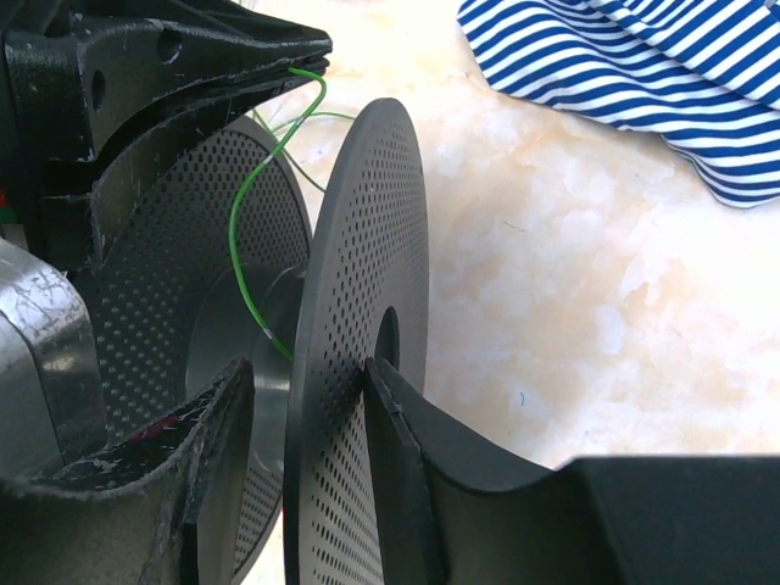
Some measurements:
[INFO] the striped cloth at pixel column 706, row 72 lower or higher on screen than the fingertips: higher
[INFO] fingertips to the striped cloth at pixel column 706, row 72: 24 centimetres
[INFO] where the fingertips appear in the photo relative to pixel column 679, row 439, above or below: above
